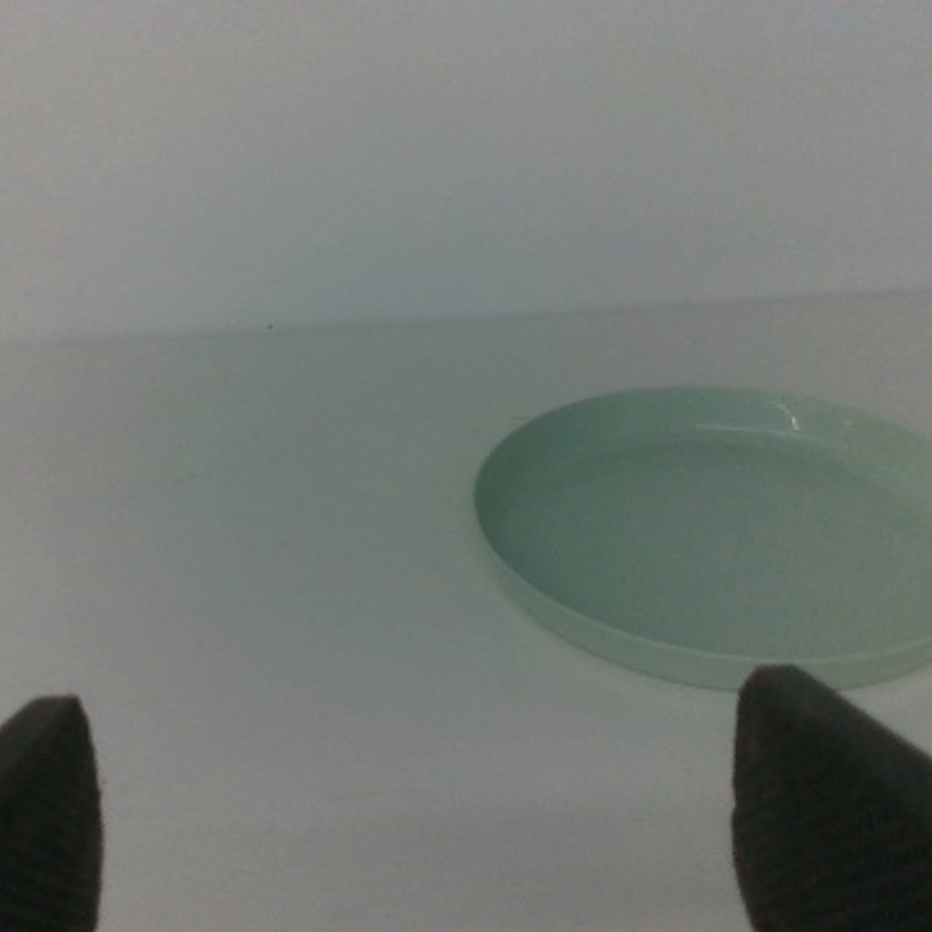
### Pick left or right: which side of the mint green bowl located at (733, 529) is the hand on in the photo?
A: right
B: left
B

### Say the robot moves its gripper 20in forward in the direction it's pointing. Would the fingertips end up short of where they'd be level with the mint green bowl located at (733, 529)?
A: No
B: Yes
A

